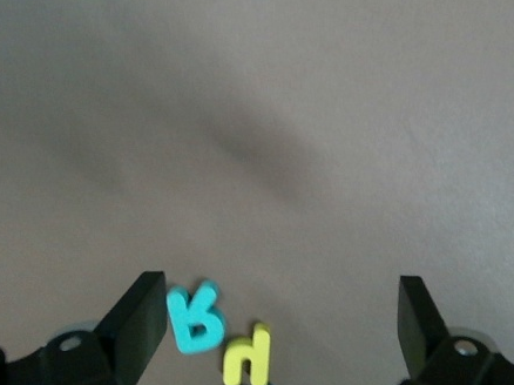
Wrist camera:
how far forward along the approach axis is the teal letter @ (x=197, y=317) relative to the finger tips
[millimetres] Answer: ~64 millimetres
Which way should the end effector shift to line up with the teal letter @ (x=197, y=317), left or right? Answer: Left
